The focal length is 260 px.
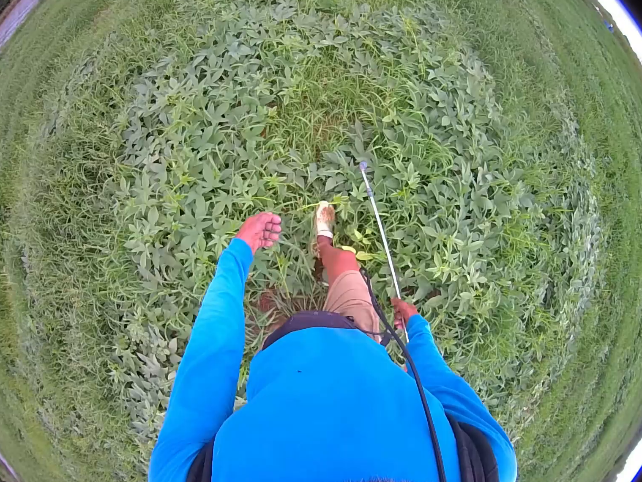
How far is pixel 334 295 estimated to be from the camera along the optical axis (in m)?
0.748

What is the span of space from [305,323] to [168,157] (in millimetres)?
980

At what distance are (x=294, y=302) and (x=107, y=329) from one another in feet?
3.532

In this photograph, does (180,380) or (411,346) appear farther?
(411,346)

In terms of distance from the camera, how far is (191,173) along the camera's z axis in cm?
99.6

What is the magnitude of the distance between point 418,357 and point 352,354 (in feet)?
0.733

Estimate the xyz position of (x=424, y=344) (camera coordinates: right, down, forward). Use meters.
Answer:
(0.245, 0.238, 0.536)

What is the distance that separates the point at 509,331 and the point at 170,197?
5.619ft

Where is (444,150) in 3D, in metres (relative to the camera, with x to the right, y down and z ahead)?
(0.568, -0.412, 1.039)

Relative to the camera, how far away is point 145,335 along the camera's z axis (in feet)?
3.214

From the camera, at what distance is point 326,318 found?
571mm

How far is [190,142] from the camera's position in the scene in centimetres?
102.0

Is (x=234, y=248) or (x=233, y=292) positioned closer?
(x=233, y=292)

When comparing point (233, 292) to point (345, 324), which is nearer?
point (233, 292)

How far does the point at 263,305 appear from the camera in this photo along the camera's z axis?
53.09 inches

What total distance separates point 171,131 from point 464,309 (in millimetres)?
1538

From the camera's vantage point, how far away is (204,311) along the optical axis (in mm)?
428

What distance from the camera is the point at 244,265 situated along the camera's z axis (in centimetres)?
54.2

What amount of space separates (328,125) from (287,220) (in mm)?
560

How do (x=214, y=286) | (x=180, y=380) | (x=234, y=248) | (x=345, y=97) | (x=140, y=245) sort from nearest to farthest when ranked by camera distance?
(x=180, y=380) → (x=214, y=286) → (x=234, y=248) → (x=140, y=245) → (x=345, y=97)

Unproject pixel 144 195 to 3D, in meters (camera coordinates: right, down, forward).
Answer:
(-0.720, -0.192, 0.874)

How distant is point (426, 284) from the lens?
1068 mm

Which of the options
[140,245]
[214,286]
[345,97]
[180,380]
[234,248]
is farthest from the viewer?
[345,97]
